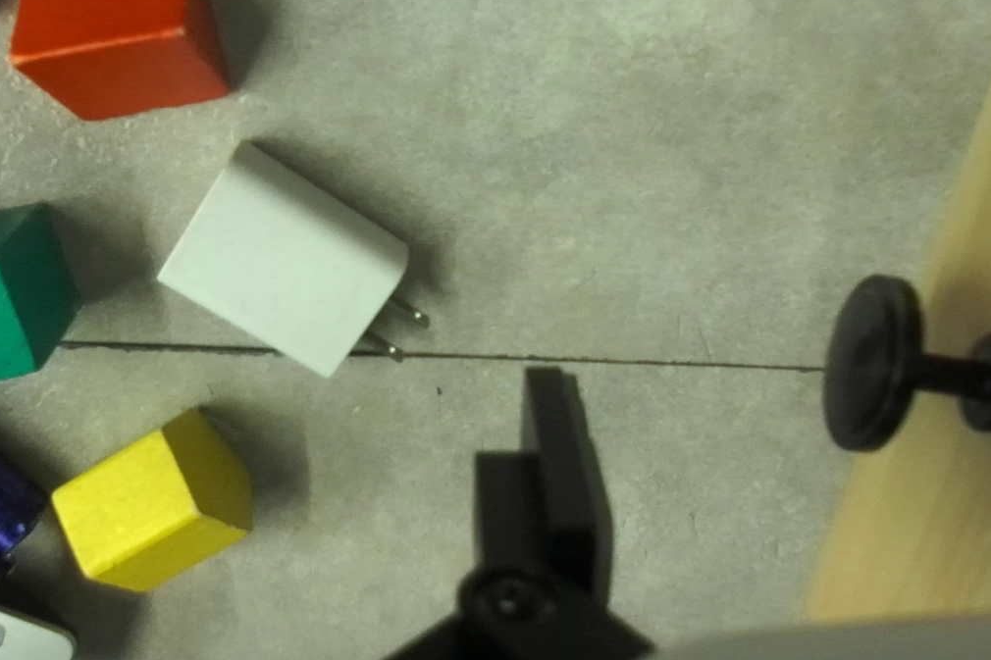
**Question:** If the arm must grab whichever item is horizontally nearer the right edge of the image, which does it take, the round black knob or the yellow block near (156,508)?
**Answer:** The round black knob.

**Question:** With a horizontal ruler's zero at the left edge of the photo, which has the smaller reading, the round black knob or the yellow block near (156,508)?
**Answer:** The yellow block.

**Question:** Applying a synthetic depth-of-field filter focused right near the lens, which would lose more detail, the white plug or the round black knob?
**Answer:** The white plug.

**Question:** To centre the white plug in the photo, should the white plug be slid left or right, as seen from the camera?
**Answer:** Right.

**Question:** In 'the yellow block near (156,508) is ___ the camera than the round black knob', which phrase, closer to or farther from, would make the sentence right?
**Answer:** Farther from.

